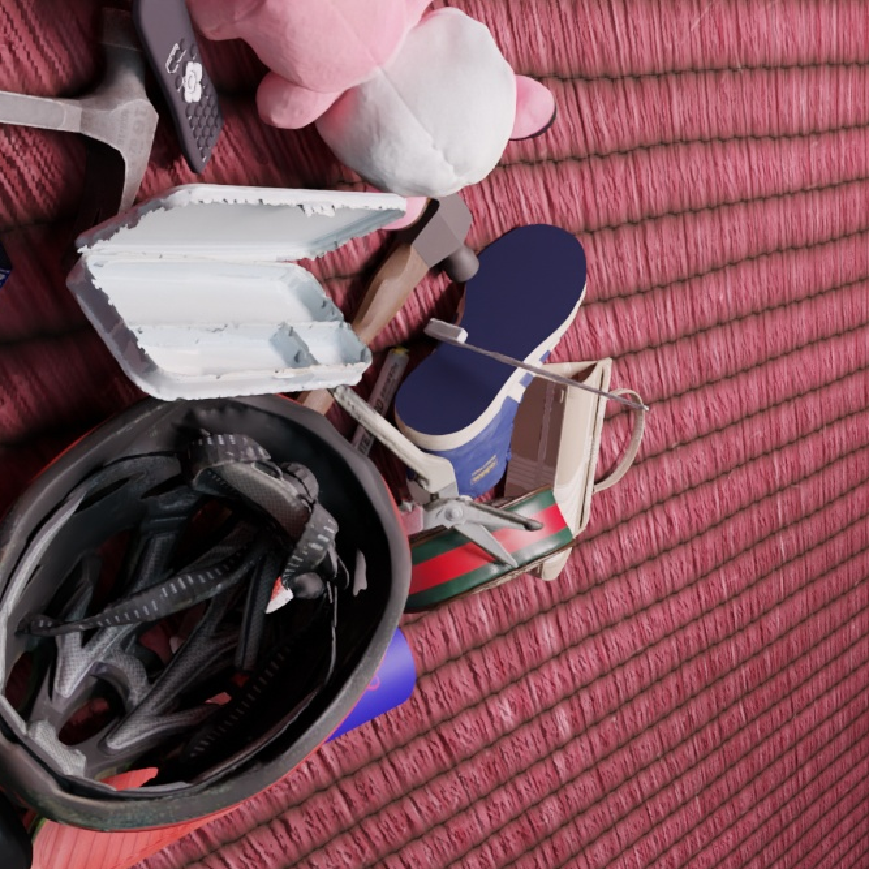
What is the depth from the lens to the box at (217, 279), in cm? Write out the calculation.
Opposite edges: (70, 287), (402, 200)
True span across the line of sight ≈ 19.1 cm
Apparent span = √((402 − 70)² + (287 − 200)²) = 343 px
Focal length ≈ 1200 px
Distance = focal length × true span ÷ apparent span = 1200 × 19.1 ÷ 343 = 66.8 cm
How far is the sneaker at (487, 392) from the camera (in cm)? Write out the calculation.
Opposite edges: (572, 234), (458, 489)
True span across the line of sight ≈ 21.2 cm
Apparent span = √((572 − 458)² + (489 − 234)²) = 279 px
Distance = focal length × true span ÷ apparent span = 1200 × 21.2 ÷ 279 = 91.2 cm
